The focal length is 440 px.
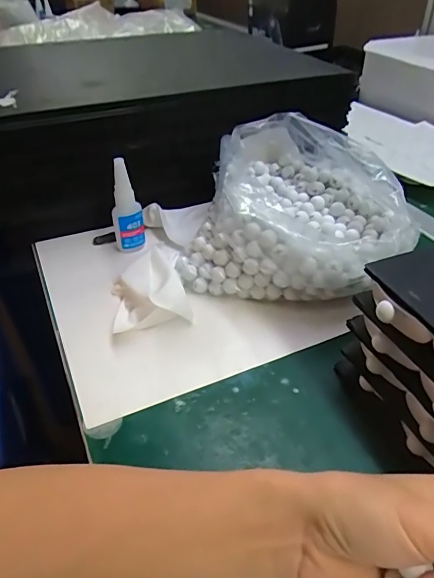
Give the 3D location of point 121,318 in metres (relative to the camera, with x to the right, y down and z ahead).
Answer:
(-0.094, 0.029, 0.439)

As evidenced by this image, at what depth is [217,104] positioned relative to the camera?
0.553 m

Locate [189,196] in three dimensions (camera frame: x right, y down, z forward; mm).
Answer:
(-37, -122, 586)

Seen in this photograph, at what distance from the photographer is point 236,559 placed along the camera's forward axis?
225mm

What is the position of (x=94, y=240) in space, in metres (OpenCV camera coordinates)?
(-0.151, -0.061, 0.549)

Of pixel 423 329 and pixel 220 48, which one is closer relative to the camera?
pixel 423 329

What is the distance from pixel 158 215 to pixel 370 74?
0.672 m

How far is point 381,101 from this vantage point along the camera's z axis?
95.1cm

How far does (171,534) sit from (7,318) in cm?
92.3

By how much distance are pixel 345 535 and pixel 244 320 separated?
0.828ft

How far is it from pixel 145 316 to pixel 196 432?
0.423 feet

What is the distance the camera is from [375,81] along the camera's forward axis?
3.099ft

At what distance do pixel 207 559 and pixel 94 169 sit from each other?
441 millimetres

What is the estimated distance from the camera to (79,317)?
451 mm

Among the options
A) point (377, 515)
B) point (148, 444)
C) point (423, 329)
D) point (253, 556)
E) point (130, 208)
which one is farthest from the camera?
point (130, 208)

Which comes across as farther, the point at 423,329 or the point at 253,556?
the point at 423,329

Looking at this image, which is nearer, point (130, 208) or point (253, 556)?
point (253, 556)

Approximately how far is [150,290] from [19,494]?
0.219m

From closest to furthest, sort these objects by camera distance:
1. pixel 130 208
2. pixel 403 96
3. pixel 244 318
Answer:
1. pixel 244 318
2. pixel 130 208
3. pixel 403 96

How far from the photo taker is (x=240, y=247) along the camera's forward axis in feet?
1.455

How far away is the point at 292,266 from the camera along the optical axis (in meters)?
0.424

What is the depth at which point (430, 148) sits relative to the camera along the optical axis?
71.7 centimetres

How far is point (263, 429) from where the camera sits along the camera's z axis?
343mm
